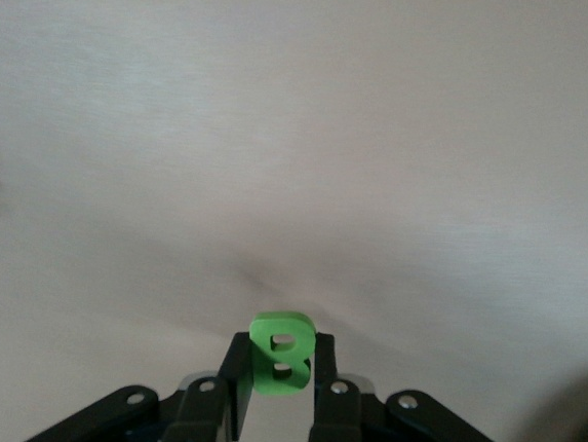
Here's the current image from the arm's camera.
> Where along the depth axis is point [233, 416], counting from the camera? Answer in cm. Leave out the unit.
12.9
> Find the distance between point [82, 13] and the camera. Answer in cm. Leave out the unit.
17.2
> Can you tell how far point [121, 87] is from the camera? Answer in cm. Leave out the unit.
17.6
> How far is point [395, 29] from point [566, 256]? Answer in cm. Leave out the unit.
13.4
